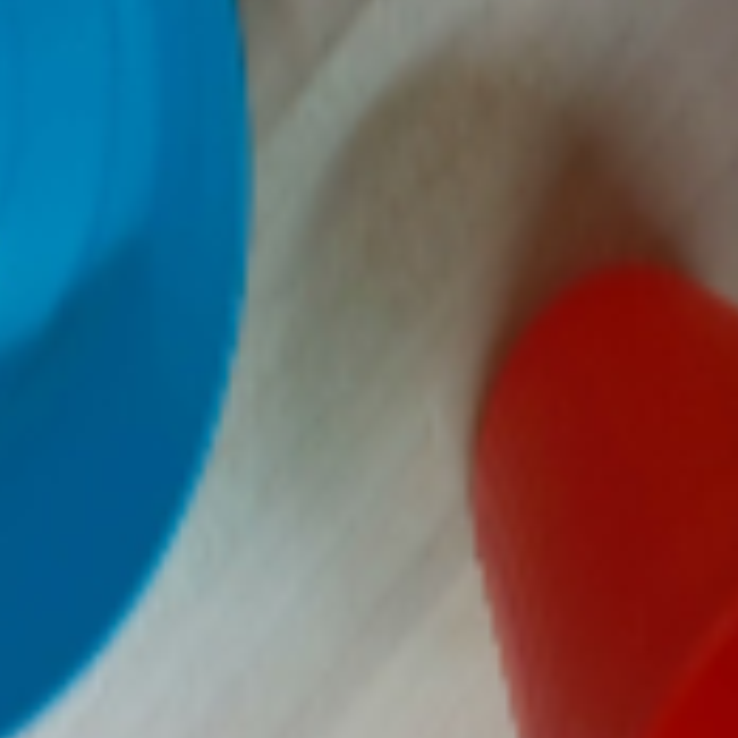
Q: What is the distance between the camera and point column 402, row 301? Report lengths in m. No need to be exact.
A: 0.18 m.
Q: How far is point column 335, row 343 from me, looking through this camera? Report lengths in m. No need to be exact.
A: 0.17 m.
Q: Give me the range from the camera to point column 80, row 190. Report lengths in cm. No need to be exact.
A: 16 cm.
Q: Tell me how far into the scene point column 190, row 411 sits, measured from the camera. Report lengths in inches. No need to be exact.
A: 5 in.
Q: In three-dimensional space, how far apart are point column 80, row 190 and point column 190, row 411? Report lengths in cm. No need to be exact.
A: 4 cm.
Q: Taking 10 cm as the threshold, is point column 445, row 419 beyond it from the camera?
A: Yep.
